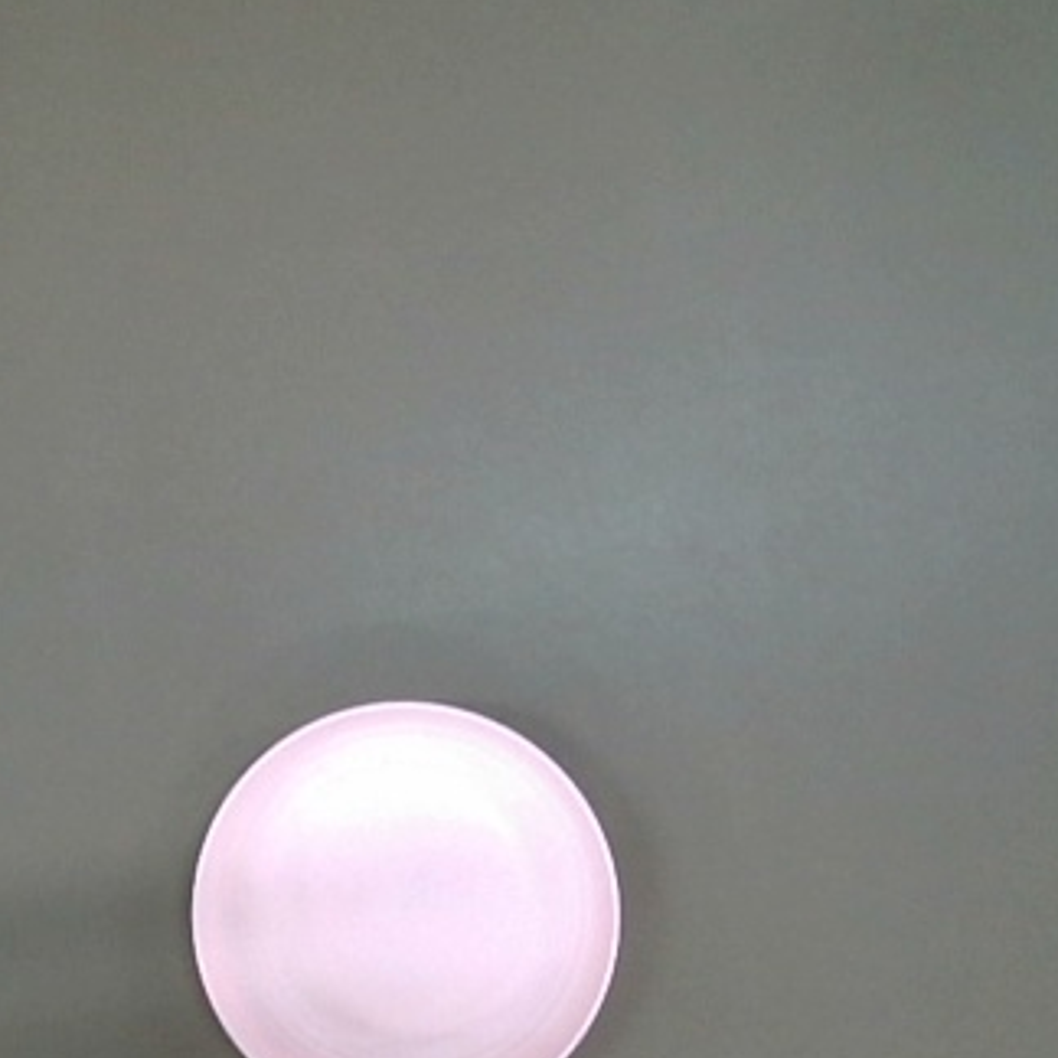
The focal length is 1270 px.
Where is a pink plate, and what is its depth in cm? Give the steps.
Location: (406, 896)
Endpoints: (194, 915), (618, 915)
Size in pixels = 618 - 194 = 424 px
Physical size: about 19.7 cm
Depth = focal length * physical size / size in pixels = 1270 * 19.7 / 424 = 59.0 cm
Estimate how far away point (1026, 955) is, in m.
0.599
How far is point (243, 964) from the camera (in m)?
0.594
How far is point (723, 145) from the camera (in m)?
0.601
